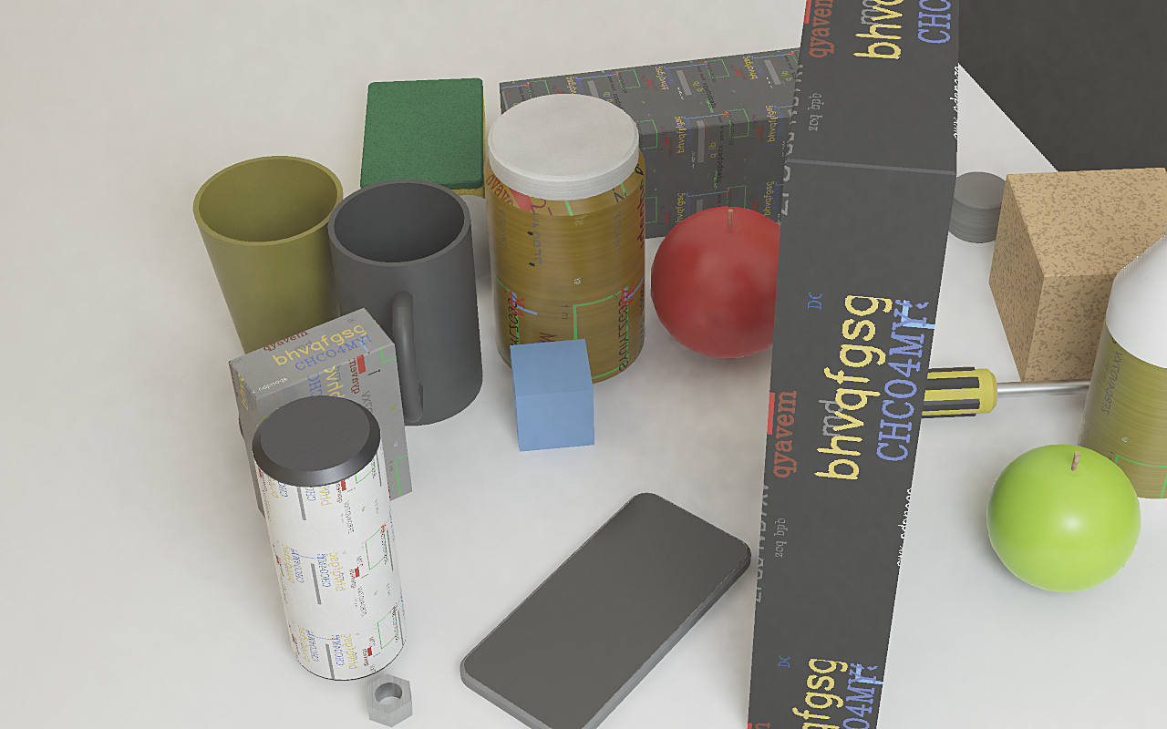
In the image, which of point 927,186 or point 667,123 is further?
point 667,123

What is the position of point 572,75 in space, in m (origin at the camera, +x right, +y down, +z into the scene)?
(-0.007, -0.168, 1.046)

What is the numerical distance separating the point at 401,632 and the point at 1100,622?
32.1cm

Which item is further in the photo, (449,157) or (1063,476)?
(449,157)

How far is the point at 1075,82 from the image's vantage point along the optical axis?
1.47m

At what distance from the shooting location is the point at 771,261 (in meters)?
0.93

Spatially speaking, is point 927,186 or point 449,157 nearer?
point 927,186

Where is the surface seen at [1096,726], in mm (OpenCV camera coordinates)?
(224, 158, 790)

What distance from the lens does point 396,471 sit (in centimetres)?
88.8

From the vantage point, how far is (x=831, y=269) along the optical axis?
611mm

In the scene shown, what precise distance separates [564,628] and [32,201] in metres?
0.47

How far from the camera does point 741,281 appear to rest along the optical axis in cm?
92.1

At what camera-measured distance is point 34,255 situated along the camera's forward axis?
3.452 feet

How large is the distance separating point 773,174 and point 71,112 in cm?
45.9

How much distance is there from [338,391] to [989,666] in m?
0.32

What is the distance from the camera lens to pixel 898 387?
0.64 meters

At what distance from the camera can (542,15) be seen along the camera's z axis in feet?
4.06
